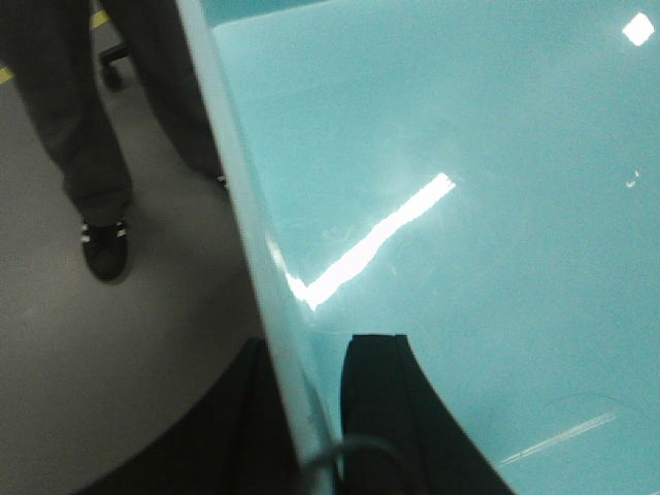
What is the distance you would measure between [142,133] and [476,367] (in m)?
1.468

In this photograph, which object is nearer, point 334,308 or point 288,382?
point 288,382

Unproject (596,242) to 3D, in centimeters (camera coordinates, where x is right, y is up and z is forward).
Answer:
(11.0, -0.7, 20.1)

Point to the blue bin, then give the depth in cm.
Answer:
[464, 155], 20.5 cm

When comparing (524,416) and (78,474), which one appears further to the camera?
(78,474)

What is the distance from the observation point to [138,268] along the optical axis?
128.8 centimetres

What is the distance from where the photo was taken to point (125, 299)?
4.101 feet

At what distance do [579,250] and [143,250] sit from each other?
4.083ft

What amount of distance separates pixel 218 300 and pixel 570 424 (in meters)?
1.139

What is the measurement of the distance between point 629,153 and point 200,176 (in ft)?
4.316

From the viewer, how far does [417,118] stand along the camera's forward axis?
0.686ft

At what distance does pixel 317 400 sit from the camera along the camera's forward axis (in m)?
0.098

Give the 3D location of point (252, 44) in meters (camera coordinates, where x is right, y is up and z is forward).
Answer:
(-0.030, 0.082, 0.234)

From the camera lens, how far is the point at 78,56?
88.4 cm

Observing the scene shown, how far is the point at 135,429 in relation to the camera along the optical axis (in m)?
1.113

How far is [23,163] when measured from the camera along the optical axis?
1421 millimetres

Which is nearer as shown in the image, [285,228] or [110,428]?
[285,228]

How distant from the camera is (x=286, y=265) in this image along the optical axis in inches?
7.82
